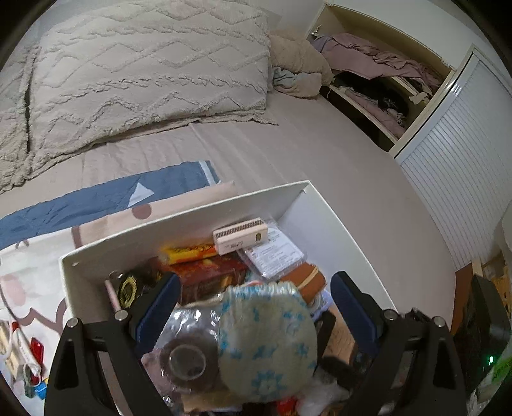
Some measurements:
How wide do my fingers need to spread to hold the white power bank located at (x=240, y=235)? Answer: 2.7 cm.
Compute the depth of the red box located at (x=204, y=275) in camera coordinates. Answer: 17.1 cm.
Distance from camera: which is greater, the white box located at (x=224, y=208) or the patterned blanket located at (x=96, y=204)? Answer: The patterned blanket.
